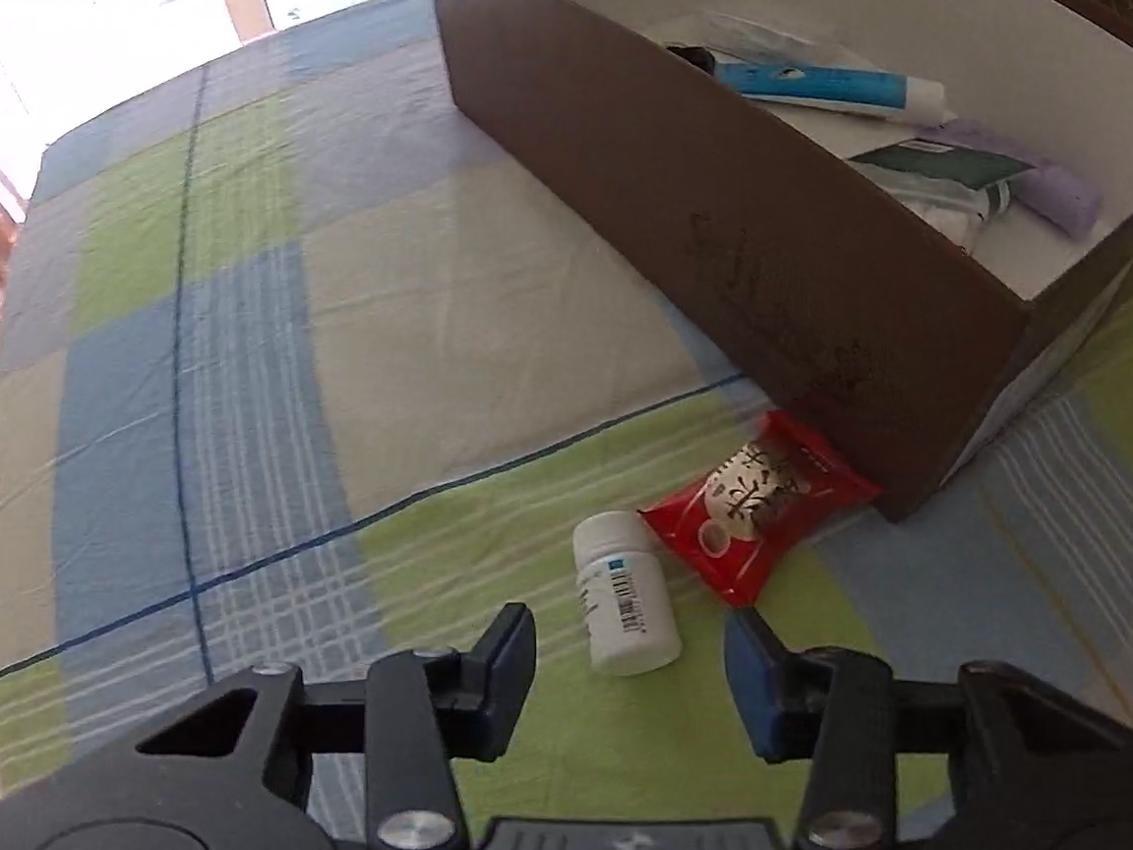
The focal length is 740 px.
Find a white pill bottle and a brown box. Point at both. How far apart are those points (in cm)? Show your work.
White pill bottle: pixel (627, 612), depth ≈ 21.3 cm
Brown box: pixel (906, 345), depth ≈ 19.6 cm
Gap across the image ≈ 11.0 cm
Depth gap = 21.3 - 19.6 = 1.7 cm
Total distance = sqrt(gap across the image^2 + depth gap^2) = sqrt(11.0^2 + 1.7^2) = 11.1 cm
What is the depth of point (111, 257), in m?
0.340
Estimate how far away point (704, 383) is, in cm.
28.8
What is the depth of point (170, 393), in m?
0.289
